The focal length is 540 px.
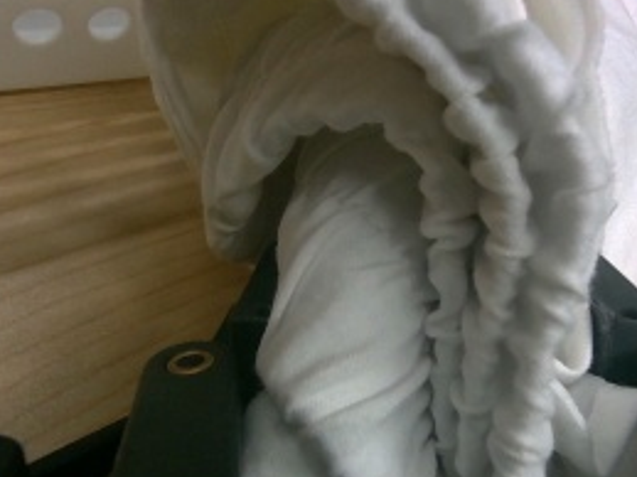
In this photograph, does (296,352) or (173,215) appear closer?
(296,352)

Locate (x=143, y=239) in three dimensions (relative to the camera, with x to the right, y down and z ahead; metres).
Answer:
(-0.042, 0.000, 0.137)

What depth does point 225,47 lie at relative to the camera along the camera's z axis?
0.082 m

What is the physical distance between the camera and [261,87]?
0.077 metres

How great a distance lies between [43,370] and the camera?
0.371 ft

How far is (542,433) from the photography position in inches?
2.40

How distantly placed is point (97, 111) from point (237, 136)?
0.087 m

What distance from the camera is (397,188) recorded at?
0.072 m

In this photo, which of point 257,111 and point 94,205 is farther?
point 94,205

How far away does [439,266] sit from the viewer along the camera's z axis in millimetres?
66

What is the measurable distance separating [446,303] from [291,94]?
3.4 cm

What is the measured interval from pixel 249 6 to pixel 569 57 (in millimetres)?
43

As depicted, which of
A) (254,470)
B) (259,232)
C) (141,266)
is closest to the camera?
(254,470)

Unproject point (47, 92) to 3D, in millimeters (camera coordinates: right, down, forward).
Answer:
(-71, -38, 150)

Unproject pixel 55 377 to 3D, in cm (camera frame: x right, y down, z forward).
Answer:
(-5.3, 2.8, 11.3)

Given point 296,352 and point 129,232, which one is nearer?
point 296,352

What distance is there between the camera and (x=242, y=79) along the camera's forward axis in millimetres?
83

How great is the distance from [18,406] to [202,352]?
0.055 metres

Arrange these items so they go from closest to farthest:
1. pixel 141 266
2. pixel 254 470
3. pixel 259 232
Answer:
pixel 254 470, pixel 259 232, pixel 141 266

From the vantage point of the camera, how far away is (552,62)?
53 mm

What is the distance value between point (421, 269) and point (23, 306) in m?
0.090

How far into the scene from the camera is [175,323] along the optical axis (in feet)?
0.421

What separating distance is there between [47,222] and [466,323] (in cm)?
10.5
